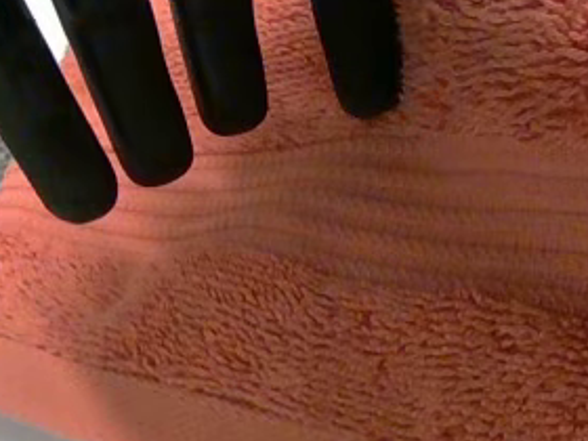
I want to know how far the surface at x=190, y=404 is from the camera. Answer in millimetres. 149
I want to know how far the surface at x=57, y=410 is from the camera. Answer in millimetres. 165
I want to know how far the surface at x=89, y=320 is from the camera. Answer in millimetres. 169
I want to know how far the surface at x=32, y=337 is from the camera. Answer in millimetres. 174
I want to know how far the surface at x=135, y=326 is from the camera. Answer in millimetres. 162
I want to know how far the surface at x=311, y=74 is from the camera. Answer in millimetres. 157
